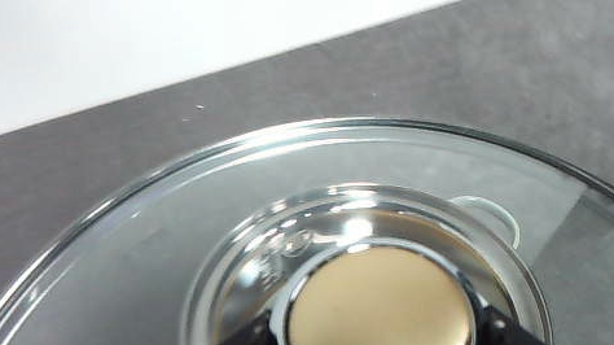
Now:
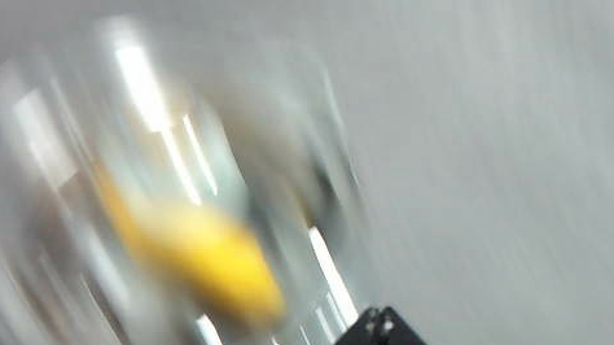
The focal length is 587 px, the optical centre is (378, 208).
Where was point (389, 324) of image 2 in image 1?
on the gripper
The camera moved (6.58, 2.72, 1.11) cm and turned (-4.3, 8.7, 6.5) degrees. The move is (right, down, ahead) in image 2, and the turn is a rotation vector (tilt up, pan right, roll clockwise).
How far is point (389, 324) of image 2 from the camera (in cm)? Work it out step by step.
In image 1: it moves with the camera, so can't triangulate
Estimated depth: about 12.7 cm
